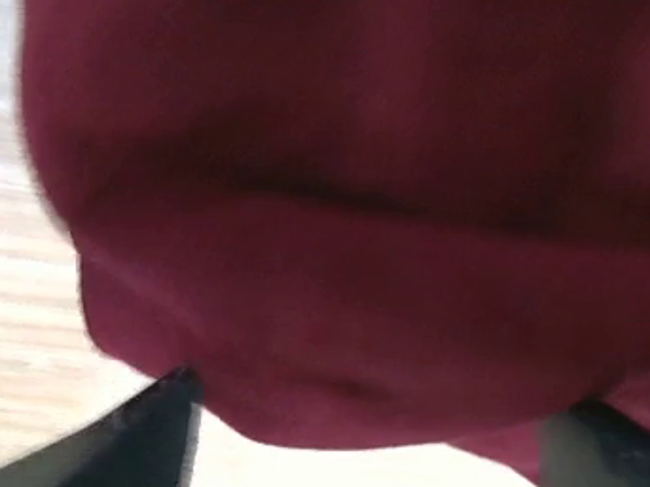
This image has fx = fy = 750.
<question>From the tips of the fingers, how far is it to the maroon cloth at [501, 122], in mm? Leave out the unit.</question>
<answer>57</answer>
